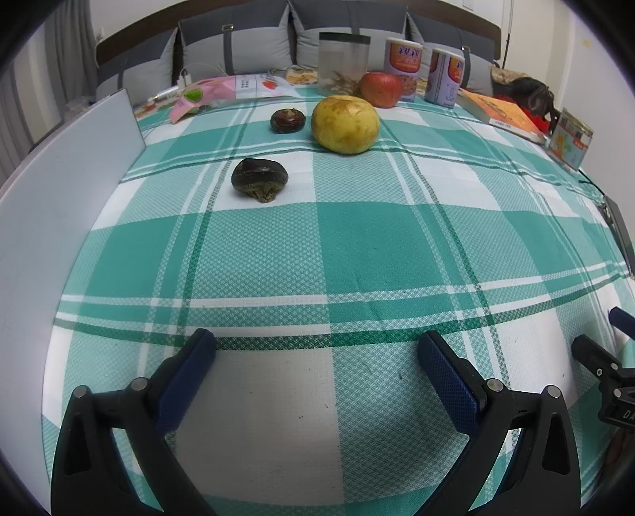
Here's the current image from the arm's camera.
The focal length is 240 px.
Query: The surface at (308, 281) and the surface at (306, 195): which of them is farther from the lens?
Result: The surface at (306, 195).
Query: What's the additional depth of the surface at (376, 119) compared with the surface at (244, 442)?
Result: 10.5 centimeters.
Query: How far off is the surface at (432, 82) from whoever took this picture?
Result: 32.9 centimeters.
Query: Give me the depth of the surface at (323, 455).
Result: 8.0 centimeters.
